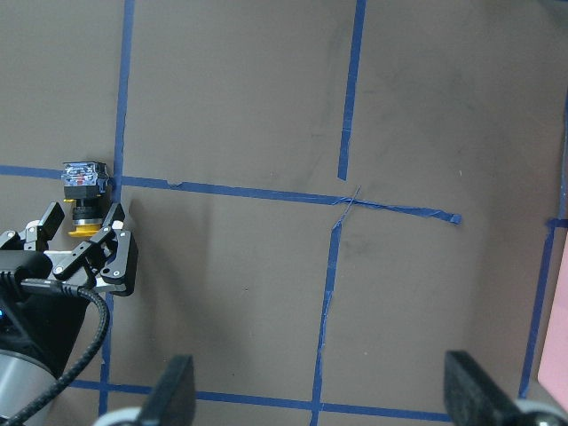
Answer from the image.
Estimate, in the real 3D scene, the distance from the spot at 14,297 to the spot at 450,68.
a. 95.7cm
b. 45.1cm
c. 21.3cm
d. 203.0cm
b
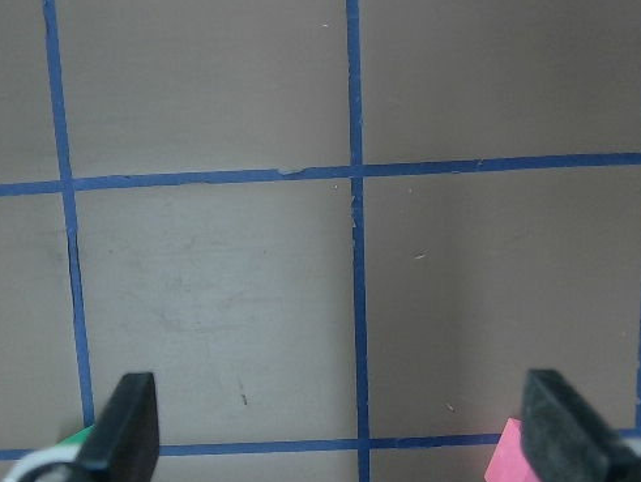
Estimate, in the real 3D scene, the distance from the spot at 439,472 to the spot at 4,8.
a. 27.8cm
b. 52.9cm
b
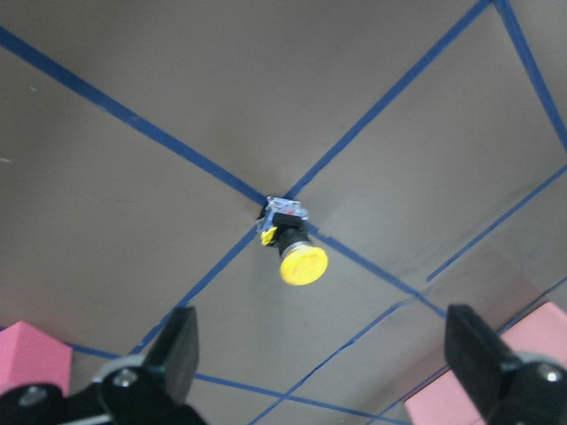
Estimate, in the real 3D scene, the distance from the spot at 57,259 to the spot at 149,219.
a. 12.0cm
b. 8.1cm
b
